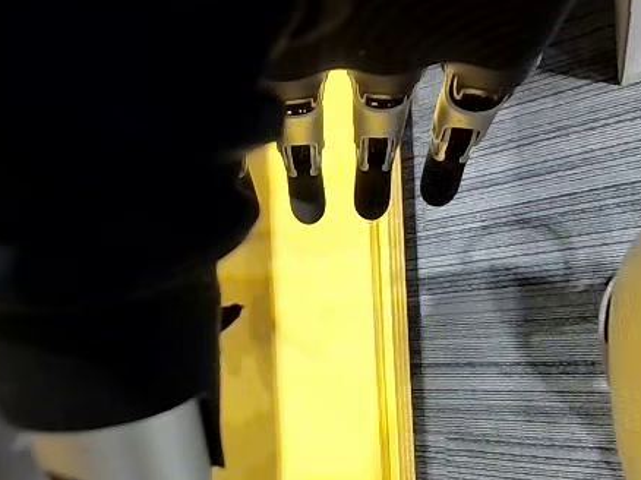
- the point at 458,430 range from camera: 55.8 cm
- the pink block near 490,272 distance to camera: not in frame
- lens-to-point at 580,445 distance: 48.3 cm
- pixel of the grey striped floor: 518,356
